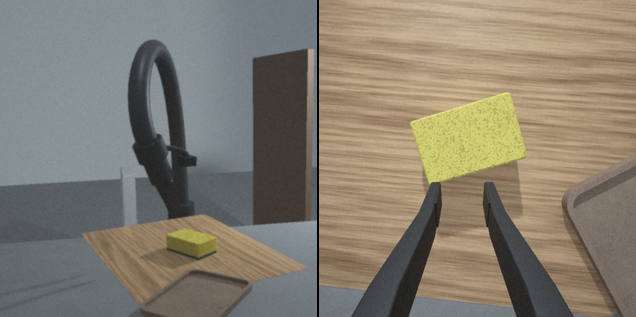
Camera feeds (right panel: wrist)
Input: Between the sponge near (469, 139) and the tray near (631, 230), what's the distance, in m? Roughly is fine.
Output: 0.24 m
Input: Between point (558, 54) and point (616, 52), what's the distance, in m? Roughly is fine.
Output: 0.07 m
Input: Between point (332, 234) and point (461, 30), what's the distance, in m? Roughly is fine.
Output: 0.31 m
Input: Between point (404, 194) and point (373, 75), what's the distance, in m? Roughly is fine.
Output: 0.16 m
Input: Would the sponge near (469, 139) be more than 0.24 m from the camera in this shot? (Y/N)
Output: N
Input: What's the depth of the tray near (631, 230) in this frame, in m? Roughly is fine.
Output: 0.23 m
